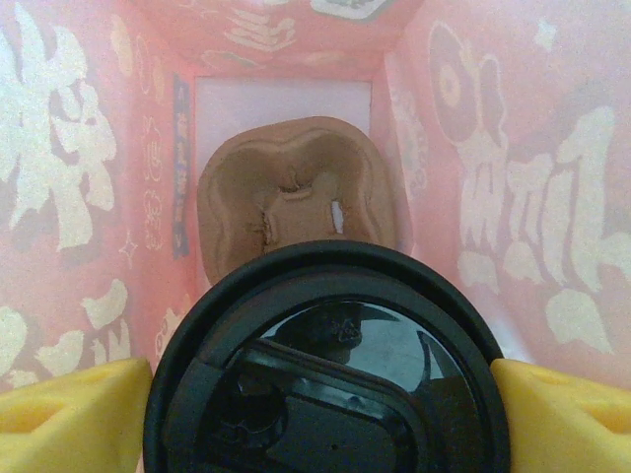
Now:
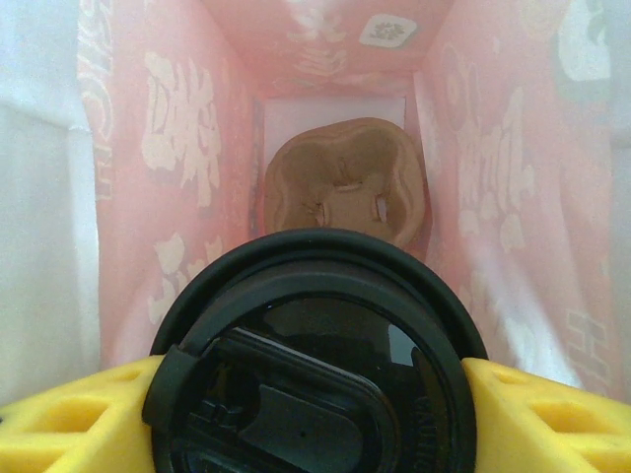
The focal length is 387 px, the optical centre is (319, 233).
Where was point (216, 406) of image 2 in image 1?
on the gripper
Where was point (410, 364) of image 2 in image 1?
moved
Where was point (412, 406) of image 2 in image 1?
moved
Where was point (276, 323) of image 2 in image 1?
moved
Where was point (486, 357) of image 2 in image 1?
on the gripper
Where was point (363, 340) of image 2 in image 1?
moved
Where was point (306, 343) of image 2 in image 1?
moved
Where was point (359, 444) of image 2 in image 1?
moved
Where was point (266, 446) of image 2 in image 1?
moved
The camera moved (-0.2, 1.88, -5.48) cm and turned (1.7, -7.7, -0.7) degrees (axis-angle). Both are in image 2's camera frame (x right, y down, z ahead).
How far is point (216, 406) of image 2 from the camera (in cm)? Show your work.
Match in image 1: it moves with the camera, so can't triangulate
Depth by eye ≈ 7.8 cm
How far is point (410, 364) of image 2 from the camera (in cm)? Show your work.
Match in image 1: it moved, so can't triangulate
Depth by eye ≈ 7.9 cm
